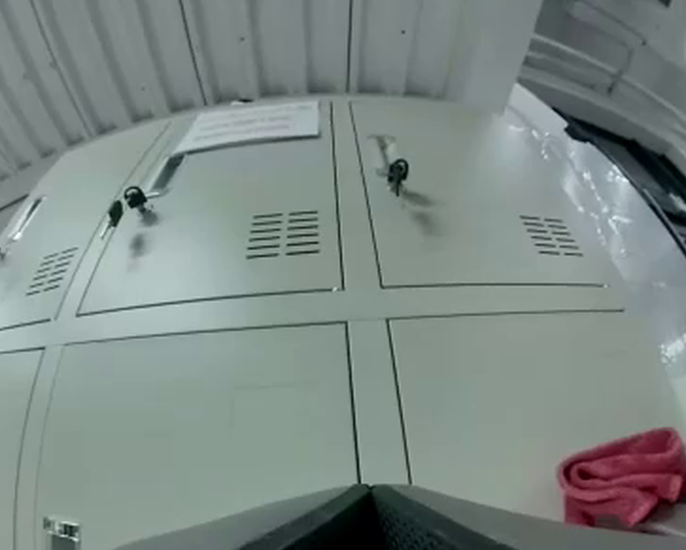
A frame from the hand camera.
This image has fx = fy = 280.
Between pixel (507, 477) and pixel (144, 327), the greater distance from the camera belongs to pixel (144, 327).
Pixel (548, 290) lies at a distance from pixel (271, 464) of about 276 millimetres.
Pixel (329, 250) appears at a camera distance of 258 millimetres.
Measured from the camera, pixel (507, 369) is 184 millimetres away.
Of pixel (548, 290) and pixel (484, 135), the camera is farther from pixel (484, 135).
